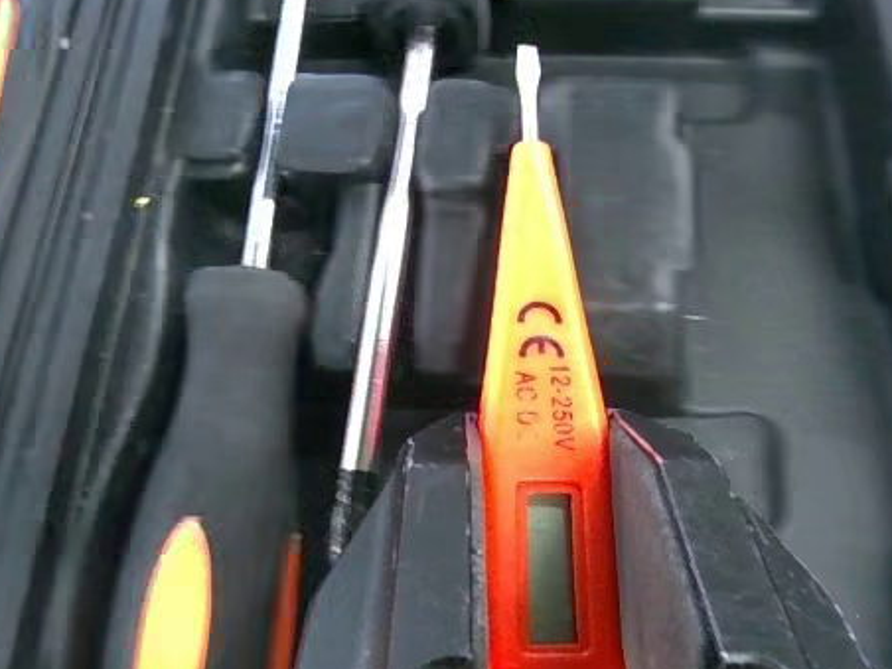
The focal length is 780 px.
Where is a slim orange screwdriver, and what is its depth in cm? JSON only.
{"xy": [541, 419], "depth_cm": 9.4}
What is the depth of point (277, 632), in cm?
10.8
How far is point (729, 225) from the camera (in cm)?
13.7
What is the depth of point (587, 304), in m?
0.11
